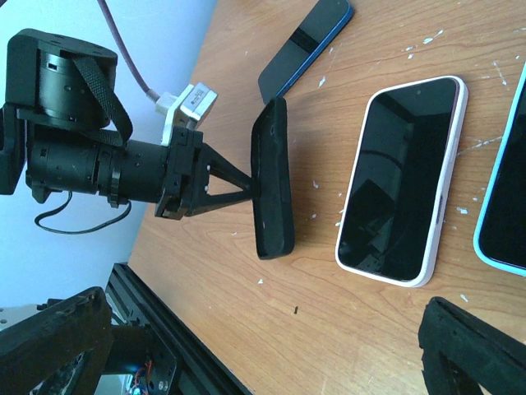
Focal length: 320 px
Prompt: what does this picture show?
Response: a black robot gripper holds a dark, shallow case-like object over a wooden table with several phones on it.

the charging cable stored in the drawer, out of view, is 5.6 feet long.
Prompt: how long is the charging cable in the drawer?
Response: the charging cable in the drawer is 5.6 feet long.

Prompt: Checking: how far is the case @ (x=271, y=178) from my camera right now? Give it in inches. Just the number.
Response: 12

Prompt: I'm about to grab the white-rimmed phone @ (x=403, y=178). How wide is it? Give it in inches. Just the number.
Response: 3

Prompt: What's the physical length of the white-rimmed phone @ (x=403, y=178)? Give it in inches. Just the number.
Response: 6

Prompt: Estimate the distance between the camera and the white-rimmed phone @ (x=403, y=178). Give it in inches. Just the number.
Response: 9

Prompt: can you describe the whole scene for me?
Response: a black robot arm with a two-fingered gripper is holding a thin black case-like piece above a wooden table. several phones lie on the table, including ones with white and light blue edges, and small pale flecks are scattered around. black gripper parts also show at the bottom corners of the view.

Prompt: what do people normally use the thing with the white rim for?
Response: it's normally used for making calls, sending messages and running apps.

